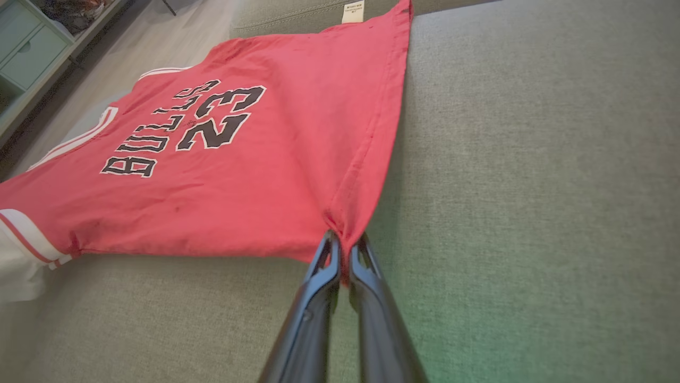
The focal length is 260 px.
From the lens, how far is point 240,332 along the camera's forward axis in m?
0.17

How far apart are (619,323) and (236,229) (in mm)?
207

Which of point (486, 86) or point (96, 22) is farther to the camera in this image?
point (96, 22)

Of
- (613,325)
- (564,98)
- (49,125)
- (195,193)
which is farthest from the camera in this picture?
(49,125)

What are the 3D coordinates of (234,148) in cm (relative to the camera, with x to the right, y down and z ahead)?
(-9.0, -5.5, 22.3)

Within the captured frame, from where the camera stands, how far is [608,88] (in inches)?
6.22

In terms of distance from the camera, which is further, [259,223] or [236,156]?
[236,156]

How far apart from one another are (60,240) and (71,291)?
0.08 m

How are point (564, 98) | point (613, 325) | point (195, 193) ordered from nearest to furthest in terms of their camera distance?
point (613, 325) → point (564, 98) → point (195, 193)

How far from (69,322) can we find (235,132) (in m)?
0.25

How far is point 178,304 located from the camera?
0.20 metres

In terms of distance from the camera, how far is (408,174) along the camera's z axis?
0.574 ft

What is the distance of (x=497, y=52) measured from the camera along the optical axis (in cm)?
20.5

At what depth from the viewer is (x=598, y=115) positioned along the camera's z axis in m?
0.15

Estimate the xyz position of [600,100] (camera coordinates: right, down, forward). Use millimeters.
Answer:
(161, -70, 155)

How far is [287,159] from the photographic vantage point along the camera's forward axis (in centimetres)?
19.9

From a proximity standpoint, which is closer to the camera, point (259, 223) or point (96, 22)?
point (259, 223)

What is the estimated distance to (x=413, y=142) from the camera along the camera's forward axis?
0.19 metres

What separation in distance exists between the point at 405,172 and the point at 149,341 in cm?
22.8

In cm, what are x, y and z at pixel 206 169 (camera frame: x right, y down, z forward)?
(-11.2, -3.6, 21.8)

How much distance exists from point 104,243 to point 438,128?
0.29 metres

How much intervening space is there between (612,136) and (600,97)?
3.3 cm

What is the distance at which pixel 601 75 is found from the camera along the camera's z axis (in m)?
0.16
